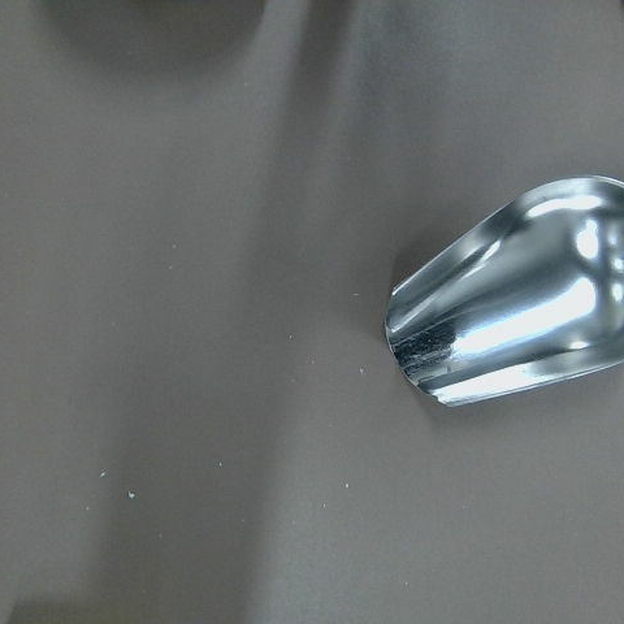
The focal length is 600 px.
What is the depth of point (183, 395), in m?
0.33
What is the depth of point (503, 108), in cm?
34.0
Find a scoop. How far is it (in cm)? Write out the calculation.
Location: (563, 285)
Endpoints: (546, 183), (593, 371)
Apparent size = √((593 - 546)² + (371 - 183)²) = 194 px
Actual size ≈ 9.8 cm
Depth = focal length × actual size / apparent size = 600 × 9.8 / 194 = 30.3 cm
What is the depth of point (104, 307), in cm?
33.5
